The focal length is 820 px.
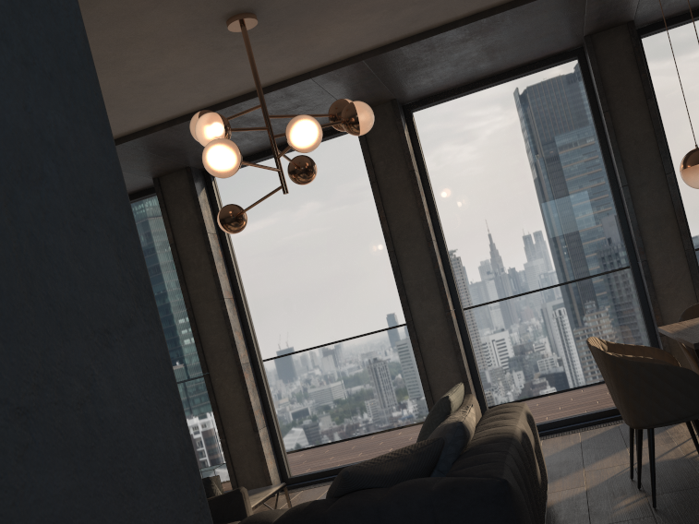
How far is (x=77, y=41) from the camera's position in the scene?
2.53ft

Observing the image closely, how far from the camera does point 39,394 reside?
1.86ft

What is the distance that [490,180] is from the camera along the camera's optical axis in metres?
6.94

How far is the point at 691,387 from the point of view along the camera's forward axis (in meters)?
3.86

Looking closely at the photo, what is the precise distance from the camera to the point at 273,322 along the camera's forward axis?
7401 mm

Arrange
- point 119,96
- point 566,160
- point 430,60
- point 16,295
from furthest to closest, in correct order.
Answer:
point 566,160, point 430,60, point 119,96, point 16,295

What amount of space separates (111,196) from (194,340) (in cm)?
667

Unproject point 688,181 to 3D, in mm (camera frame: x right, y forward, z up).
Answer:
(1944, 4715, 460)

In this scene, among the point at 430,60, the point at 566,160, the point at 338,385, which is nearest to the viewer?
the point at 430,60

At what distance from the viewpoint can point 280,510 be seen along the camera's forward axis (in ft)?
10.4

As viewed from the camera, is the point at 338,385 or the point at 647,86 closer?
the point at 647,86

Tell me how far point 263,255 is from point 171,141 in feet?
4.74

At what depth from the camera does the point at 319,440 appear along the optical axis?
7.26 m

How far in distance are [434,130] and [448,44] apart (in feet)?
4.16

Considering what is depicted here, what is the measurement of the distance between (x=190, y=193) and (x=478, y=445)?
14.9ft

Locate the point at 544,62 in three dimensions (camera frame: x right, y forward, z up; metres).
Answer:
(1.59, 6.82, 1.62)

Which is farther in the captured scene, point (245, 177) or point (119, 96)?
point (245, 177)

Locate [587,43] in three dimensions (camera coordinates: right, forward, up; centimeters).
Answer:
(185, 649, 168)

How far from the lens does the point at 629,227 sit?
657 cm

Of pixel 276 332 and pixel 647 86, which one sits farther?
pixel 276 332

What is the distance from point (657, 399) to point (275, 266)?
417 centimetres

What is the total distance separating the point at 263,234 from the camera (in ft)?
24.4

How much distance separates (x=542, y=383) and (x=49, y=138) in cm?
648
